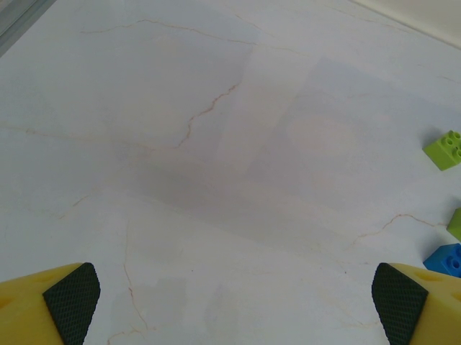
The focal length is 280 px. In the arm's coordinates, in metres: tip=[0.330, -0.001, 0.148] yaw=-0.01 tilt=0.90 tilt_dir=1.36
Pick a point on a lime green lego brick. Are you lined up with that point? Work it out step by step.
Lime green lego brick: pixel (444, 151)
Spot straight below the gripper: (194, 291)
Offset right in the picture ≈ 0.255 m
Offset up in the picture ≈ 0.135 m
Picture right, in the arm's axes = (cos(yaw), sin(yaw)) = (cos(-0.01), sin(-0.01)) = (1.000, -0.010)
Picture up, in the arm's axes = (-sin(yaw), cos(yaw)) = (0.010, 1.000)
Move = offset right × picture right + offset up × picture up = 0.255 × (1.000, -0.010) + 0.135 × (0.010, 1.000) = (0.256, 0.132) m
Target = tip + move = (0.330, -0.001) + (0.256, 0.132) = (0.586, 0.131) m
Length of the move = √(0.256² + 0.132²) = 0.288 m
Lined up (within 0.02 m)? 0.288 ≥ 0.02, so no
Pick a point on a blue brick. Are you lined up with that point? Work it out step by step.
Blue brick: pixel (444, 260)
Spot straight below the gripper: (194, 291)
Offset right in the picture ≈ 0.217 m
Offset up in the picture ≈ 0.023 m
Picture right, in the arm's axes = (cos(yaw), sin(yaw)) = (cos(-0.01), sin(-0.01)) = (1.000, -0.010)
Picture up, in the arm's axes = (-sin(yaw), cos(yaw)) = (0.010, 1.000)
Move = offset right × picture right + offset up × picture up = 0.217 × (1.000, -0.010) + 0.023 × (0.010, 1.000) = (0.217, 0.021) m
Target = tip + move = (0.330, -0.001) + (0.217, 0.021) = (0.547, 0.020) m
Length of the move = √(0.217² + 0.021²) = 0.218 m
Lined up (within 0.02 m)? 0.218 ≥ 0.02, so no
